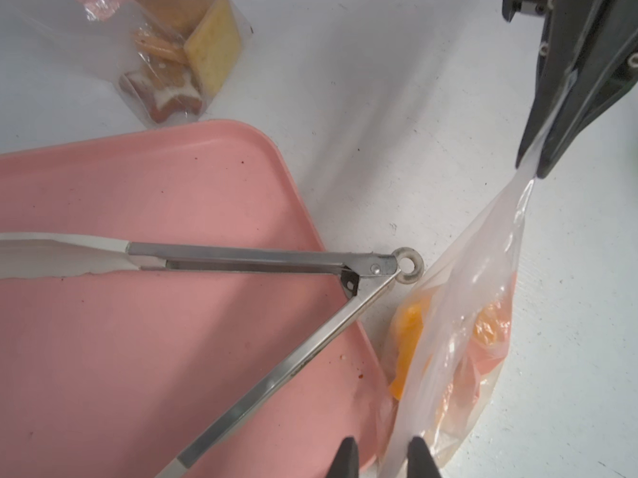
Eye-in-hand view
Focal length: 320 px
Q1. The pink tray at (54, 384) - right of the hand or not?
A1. no

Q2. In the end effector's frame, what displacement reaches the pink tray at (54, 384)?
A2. 0.145 meters left; 0.029 meters down; 0.047 meters forward

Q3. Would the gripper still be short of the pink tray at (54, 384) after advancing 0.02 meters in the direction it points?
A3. yes

